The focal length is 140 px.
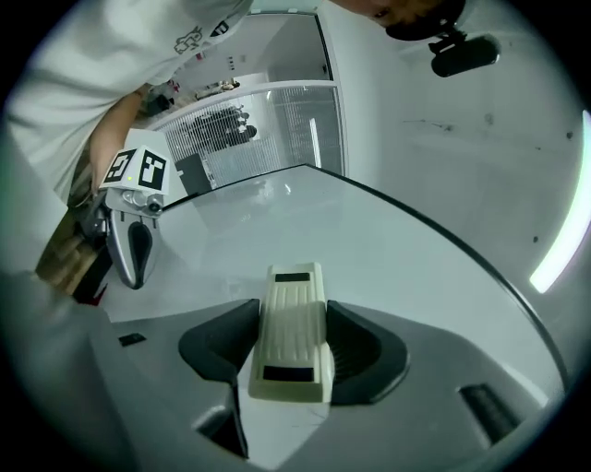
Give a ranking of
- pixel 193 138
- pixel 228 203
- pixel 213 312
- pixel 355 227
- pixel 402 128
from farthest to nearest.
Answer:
pixel 402 128 > pixel 193 138 > pixel 228 203 > pixel 355 227 > pixel 213 312

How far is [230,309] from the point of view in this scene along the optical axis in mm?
69

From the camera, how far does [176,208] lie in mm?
518

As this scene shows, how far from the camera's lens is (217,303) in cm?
14.9

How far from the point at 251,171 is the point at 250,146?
0.23 metres

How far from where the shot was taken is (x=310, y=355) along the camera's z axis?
7.2 cm

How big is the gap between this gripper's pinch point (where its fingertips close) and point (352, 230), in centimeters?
15.6

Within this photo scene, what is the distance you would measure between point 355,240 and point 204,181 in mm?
1416

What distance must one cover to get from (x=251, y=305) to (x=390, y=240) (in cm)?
19.7

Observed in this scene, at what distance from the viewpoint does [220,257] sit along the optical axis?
0.712 ft

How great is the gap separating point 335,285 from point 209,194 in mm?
640

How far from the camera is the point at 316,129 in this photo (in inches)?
45.45

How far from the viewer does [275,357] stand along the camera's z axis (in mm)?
74

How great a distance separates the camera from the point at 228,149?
3.442 ft

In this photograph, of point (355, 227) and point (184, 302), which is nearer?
point (184, 302)

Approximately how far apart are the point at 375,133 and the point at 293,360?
197.7cm

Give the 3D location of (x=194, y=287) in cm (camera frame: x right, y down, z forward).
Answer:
(-15.3, 7.8, 17.4)

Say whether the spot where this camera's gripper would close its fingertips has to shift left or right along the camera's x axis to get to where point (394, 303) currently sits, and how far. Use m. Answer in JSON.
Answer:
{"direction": "right", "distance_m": 0.105}

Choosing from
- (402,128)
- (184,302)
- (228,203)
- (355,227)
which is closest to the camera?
(184,302)

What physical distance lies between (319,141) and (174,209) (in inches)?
52.86

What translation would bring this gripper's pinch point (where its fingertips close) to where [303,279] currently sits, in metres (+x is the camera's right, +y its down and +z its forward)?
(0.012, -0.017, 0.002)

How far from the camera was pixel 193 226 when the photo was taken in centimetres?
33.8

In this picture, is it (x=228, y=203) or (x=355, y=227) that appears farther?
(x=228, y=203)

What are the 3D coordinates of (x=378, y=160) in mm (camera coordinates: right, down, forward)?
(1008, -928, 1475)

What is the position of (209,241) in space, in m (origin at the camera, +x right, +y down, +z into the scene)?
(-0.185, 0.012, 0.265)

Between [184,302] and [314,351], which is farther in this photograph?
[184,302]

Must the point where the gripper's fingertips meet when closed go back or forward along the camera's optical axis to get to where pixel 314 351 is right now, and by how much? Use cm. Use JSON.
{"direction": "back", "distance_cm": 3.3}
